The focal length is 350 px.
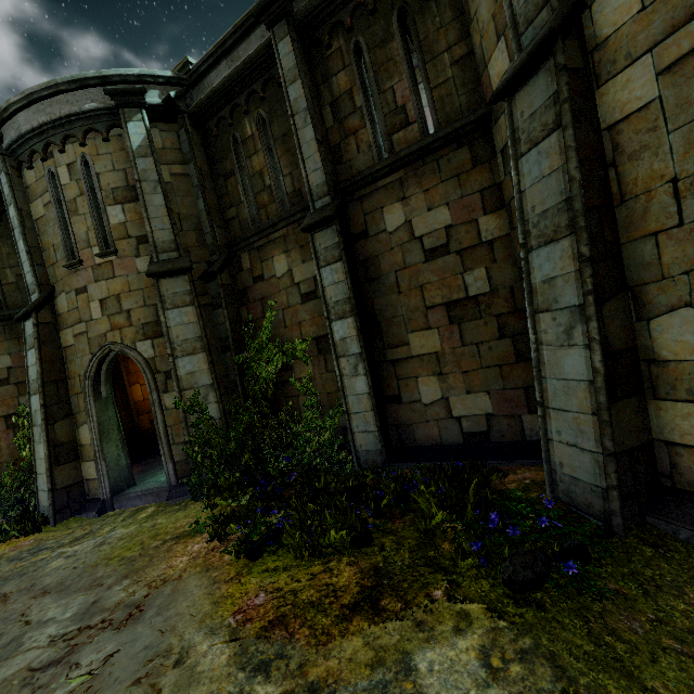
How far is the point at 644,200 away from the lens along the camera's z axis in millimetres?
3635

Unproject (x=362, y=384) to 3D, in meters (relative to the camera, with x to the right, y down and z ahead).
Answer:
(0.31, 0.74, 6.89)

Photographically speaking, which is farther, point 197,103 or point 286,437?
point 197,103

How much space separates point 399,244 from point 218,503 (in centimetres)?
593

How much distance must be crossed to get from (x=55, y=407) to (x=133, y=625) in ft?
23.6

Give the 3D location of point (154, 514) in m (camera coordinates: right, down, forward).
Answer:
(-4.28, 3.72, 7.71)

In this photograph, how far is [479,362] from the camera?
620cm

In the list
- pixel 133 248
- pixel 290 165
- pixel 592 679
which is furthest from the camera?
pixel 133 248

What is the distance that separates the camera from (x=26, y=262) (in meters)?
9.18

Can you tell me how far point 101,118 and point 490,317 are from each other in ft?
34.0

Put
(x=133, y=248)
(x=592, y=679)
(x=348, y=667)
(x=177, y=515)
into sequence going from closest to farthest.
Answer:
1. (x=592, y=679)
2. (x=348, y=667)
3. (x=177, y=515)
4. (x=133, y=248)

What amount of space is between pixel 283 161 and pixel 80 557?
29.6 feet

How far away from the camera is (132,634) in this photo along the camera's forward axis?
3.82m

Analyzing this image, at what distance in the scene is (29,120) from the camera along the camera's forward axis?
8.60 meters

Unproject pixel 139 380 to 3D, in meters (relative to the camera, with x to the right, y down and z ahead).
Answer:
(-9.07, 1.45, 15.16)

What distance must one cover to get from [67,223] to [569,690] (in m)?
12.1

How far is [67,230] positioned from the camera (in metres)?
8.99

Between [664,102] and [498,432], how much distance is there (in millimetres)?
4749

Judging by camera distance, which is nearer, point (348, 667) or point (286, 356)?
point (348, 667)

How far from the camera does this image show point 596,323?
3623 millimetres

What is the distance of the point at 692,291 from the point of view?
11.1 ft

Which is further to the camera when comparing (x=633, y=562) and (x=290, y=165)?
(x=290, y=165)

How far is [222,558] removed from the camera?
16.1 feet
